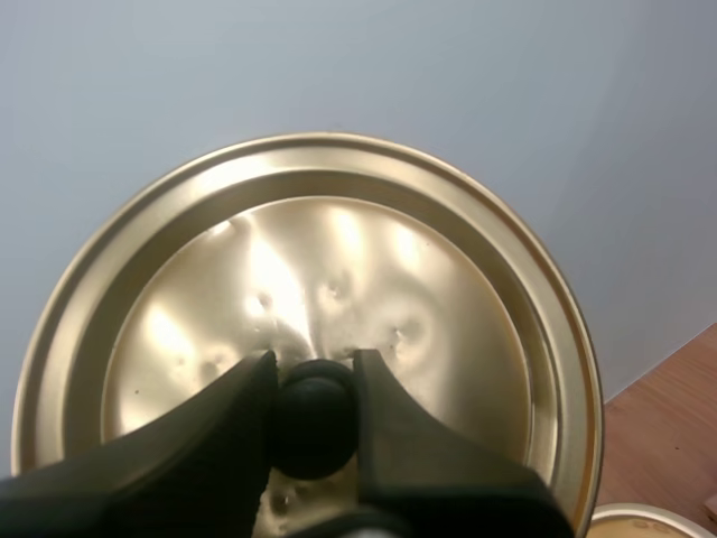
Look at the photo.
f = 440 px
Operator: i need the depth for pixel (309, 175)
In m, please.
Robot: 0.157 meters
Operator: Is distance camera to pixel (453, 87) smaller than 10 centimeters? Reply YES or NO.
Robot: NO
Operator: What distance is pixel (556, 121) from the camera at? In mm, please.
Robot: 392 millimeters
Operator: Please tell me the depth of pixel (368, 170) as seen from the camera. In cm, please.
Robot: 15.7 centimeters
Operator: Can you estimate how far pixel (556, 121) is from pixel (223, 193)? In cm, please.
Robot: 34.2 centimeters
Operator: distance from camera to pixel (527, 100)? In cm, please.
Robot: 37.8 centimeters
